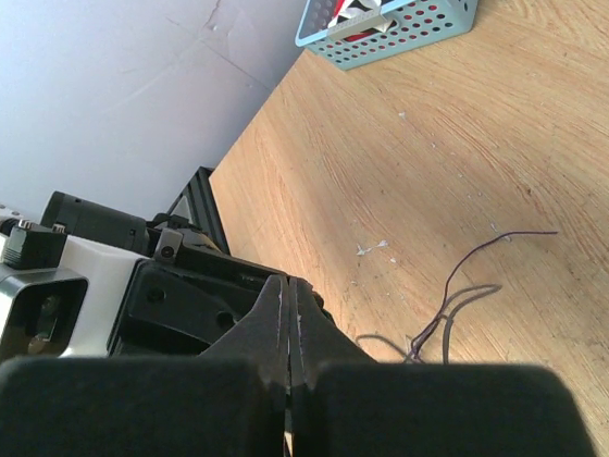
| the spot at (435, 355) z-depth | 14.2 inches |
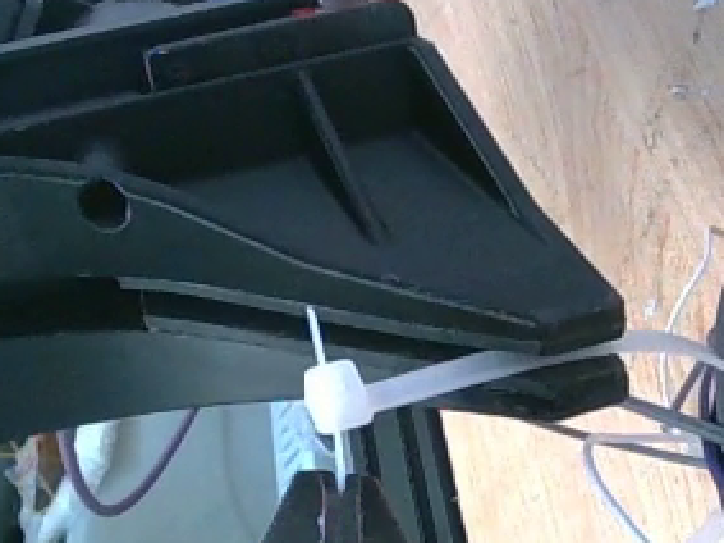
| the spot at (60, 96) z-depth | 7.2 inches |
